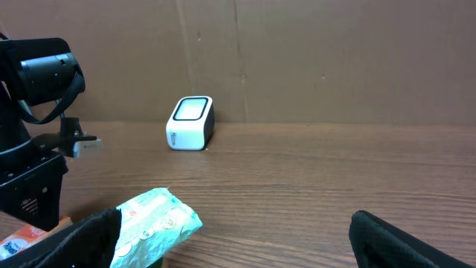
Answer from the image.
Need depth of the pale green packet @ (161,222) from the camera. Report lengths in inches. Format: JSON Answer: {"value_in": 8.4}
gripper pushed 10 inches where it points... still short of the small white barcode scanner @ (190,123)? Format: JSON Answer: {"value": true}
Tell me how to nudge the arm so it's aiming right at the pale green packet @ (161,222). Report lengths in inches. Format: JSON Positive means right and down. Answer: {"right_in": -2.6, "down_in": 3.5}
